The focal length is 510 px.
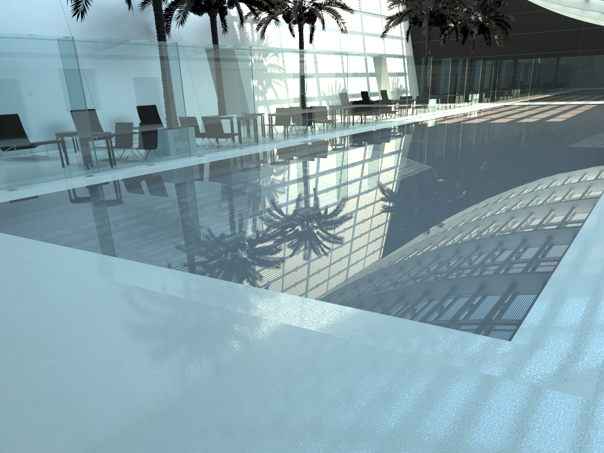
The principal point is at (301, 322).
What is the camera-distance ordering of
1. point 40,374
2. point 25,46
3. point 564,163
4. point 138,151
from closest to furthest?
1. point 40,374
2. point 25,46
3. point 564,163
4. point 138,151

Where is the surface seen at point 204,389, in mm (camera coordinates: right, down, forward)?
(-570, 393, 3001)

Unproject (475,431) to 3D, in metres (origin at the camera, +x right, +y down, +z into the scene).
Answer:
(0.86, 0.54, 2.55)

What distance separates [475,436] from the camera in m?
2.51

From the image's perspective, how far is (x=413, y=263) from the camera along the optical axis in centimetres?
507

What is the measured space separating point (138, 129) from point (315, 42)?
20.2m

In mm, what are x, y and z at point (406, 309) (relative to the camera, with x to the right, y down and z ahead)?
(821, -96, 4054)

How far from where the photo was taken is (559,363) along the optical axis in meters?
3.18

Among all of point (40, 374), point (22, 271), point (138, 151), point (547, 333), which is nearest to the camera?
point (40, 374)

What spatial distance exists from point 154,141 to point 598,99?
1237 inches

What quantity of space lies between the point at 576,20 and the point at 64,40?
112 ft

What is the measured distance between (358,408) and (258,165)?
10047 mm

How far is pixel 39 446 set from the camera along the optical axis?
257cm

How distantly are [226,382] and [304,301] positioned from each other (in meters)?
1.40

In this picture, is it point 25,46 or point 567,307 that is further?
point 25,46

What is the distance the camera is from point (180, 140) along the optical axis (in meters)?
13.1

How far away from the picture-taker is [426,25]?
25.6 m

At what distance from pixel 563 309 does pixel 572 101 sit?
118ft

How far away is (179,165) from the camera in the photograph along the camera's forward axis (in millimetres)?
12263

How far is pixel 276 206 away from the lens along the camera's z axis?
25.4ft

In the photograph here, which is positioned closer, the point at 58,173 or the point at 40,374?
the point at 40,374

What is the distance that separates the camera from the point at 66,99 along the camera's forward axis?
1044 centimetres

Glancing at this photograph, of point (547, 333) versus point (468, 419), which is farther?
point (547, 333)
